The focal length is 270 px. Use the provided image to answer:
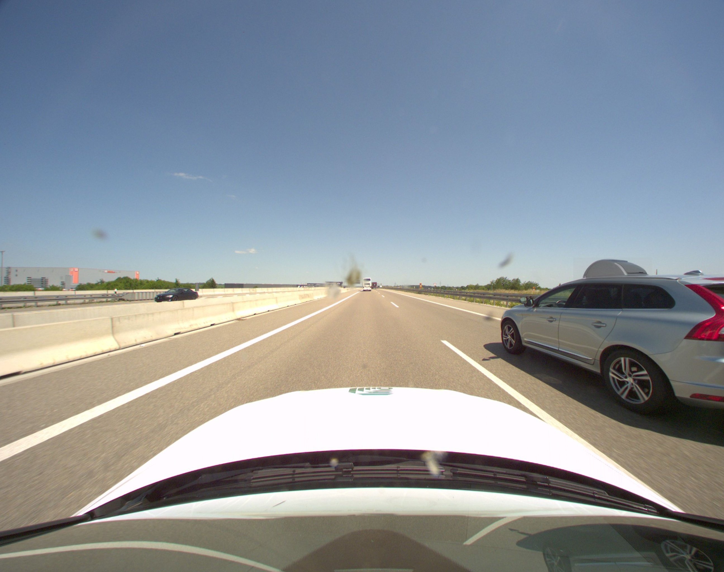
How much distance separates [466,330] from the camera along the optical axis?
9078 millimetres

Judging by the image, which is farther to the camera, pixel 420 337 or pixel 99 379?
pixel 420 337

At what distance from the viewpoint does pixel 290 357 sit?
5943mm

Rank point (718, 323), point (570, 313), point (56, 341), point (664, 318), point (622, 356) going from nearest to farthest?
point (718, 323) < point (664, 318) < point (622, 356) < point (570, 313) < point (56, 341)

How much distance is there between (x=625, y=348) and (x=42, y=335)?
9713 millimetres

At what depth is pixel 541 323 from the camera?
4880 millimetres

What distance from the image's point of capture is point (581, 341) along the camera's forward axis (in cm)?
400

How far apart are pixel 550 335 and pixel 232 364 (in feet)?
19.8

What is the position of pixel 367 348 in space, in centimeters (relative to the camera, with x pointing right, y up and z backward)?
(0, -156, -669)

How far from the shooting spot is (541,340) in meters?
4.94

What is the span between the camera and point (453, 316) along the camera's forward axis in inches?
524

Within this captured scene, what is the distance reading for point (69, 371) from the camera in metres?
5.09

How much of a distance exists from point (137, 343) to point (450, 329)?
9.25 m

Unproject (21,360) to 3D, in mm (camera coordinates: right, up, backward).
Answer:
(-6299, -1363, -4932)

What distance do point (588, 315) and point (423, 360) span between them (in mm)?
2789

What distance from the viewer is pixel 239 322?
11.8 m

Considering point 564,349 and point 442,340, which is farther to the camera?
point 442,340

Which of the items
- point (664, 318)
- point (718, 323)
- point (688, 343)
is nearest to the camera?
point (718, 323)

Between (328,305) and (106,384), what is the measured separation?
17806mm

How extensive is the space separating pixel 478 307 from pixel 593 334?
15.7m

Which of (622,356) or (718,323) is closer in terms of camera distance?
(718,323)

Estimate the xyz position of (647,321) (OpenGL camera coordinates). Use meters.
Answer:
(3.20, -0.41, -3.10)

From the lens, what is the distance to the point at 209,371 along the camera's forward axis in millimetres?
5007
